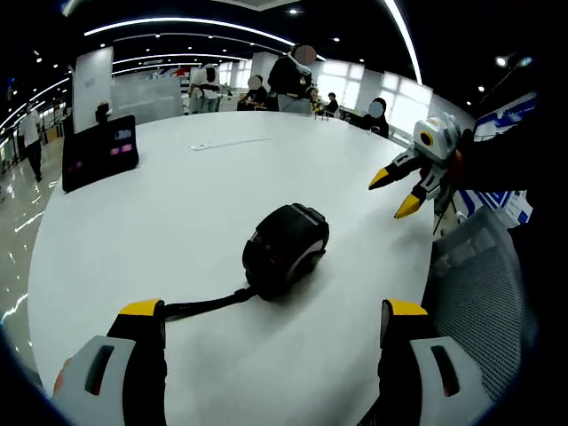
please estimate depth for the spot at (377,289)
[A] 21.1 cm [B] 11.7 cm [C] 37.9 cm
A
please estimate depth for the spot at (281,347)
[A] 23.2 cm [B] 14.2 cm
B
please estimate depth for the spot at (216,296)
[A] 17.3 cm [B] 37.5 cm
A
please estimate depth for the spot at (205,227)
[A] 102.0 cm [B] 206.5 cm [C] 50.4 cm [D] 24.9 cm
D
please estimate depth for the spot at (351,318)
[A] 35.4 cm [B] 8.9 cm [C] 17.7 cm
C
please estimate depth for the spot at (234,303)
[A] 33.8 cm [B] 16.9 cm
B
